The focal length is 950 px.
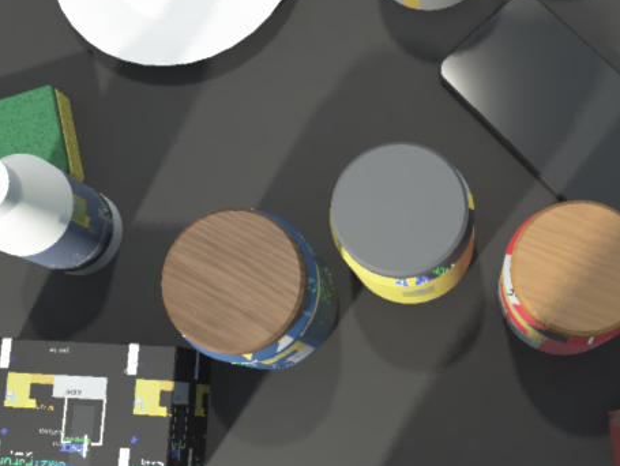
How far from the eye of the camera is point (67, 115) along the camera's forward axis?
59.7 cm

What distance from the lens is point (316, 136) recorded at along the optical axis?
1.901 feet

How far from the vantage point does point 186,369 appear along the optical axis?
51.2cm

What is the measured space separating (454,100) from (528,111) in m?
0.044

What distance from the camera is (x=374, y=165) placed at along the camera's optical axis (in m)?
0.468

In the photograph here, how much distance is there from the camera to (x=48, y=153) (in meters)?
0.575

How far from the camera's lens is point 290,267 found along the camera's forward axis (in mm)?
461

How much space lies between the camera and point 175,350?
494 millimetres

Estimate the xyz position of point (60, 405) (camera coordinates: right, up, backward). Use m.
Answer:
(-0.130, -0.090, -0.499)

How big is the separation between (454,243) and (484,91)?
0.140 meters

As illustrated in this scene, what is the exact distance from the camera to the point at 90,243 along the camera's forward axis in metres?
0.547

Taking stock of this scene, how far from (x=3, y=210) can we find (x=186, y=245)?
3.64 inches

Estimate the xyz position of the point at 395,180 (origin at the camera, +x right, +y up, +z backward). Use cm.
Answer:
(4.2, 2.6, -46.5)

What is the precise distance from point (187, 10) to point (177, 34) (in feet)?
0.066

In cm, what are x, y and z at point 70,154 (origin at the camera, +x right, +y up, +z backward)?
(-14.7, 4.8, -58.2)

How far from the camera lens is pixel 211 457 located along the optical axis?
0.554m
